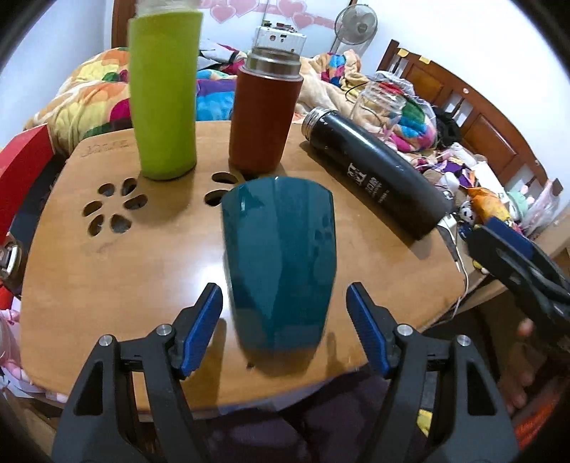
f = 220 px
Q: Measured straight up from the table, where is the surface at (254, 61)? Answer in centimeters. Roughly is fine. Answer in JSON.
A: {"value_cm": 12}
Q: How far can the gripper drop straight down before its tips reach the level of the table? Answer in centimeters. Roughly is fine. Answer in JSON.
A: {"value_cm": 3}
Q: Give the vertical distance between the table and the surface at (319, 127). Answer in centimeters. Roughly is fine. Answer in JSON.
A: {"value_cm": 4}
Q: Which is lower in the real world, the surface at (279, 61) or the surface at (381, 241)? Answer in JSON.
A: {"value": "surface at (381, 241)"}
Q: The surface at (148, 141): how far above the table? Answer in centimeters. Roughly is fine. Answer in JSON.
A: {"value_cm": 5}
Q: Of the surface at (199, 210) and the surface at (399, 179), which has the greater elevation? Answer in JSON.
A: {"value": "surface at (399, 179)"}
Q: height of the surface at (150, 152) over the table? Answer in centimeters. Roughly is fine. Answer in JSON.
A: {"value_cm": 4}
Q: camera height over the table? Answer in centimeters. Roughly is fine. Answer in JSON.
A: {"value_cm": 16}
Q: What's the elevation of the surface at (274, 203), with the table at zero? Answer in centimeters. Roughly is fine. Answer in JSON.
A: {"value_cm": 8}
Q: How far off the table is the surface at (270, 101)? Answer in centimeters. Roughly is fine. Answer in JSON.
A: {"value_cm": 9}
